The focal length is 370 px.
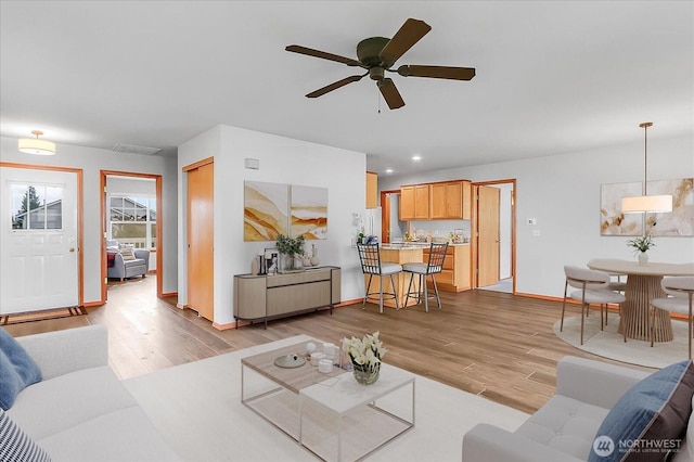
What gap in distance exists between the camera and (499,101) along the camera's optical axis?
12.1 feet

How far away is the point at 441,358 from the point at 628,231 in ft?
13.5

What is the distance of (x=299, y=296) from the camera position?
197 inches

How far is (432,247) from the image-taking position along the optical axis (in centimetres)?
555

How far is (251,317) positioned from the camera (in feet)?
14.8

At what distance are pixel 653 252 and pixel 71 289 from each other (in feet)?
28.9

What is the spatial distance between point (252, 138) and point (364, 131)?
1484mm

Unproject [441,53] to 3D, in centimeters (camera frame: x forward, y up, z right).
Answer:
(272, 131, 70)

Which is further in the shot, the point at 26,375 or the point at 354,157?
the point at 354,157

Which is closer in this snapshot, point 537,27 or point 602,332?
point 537,27

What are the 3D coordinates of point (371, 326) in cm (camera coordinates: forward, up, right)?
(470, -123, 31)

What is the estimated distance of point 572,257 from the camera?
619 centimetres

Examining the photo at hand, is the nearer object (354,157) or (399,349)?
(399,349)

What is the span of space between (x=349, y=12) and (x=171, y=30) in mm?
1167

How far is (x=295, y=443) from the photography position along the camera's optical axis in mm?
2195

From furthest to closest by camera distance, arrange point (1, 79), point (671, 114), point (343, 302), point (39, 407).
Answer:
point (343, 302)
point (671, 114)
point (1, 79)
point (39, 407)

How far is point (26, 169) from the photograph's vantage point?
5352mm

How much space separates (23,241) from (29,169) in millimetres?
1046

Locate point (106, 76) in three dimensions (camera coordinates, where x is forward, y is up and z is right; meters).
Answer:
(3.08, 1.29, -2.01)

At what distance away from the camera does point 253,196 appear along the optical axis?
4855 mm

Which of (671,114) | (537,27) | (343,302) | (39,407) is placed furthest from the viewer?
(343,302)

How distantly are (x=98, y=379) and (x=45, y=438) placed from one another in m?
0.56

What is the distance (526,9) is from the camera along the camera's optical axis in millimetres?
2145
